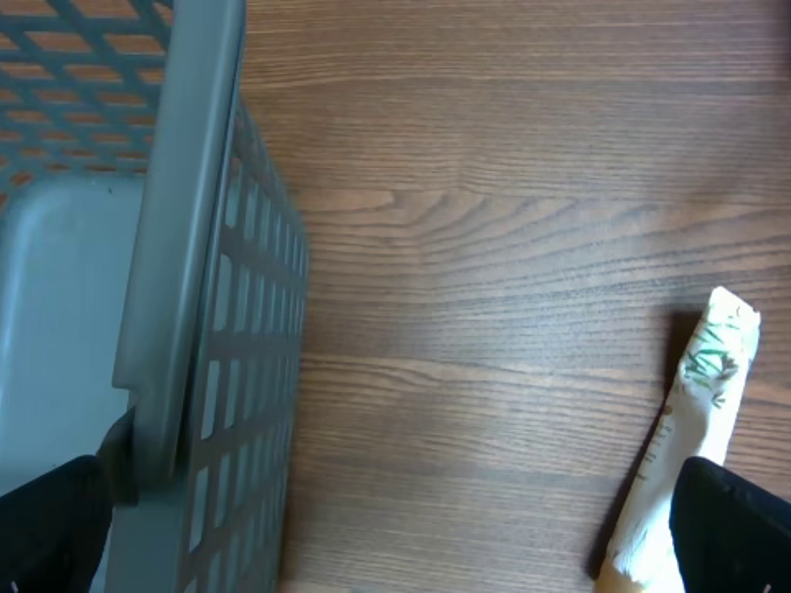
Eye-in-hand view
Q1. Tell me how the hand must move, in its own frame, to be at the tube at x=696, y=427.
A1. right 19.9 centimetres, then down 14.9 centimetres, then forward 19.5 centimetres

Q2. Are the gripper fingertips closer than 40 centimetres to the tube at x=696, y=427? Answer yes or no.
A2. yes

